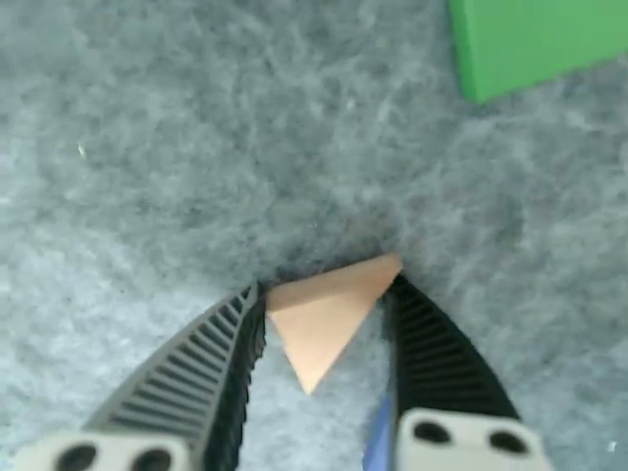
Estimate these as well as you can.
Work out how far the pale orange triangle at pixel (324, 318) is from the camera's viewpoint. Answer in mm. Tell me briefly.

Looks like 109 mm.

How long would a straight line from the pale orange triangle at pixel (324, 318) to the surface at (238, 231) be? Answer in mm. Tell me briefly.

Somewhere around 30 mm.

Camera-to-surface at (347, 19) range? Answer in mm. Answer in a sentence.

I'd estimate 87 mm.

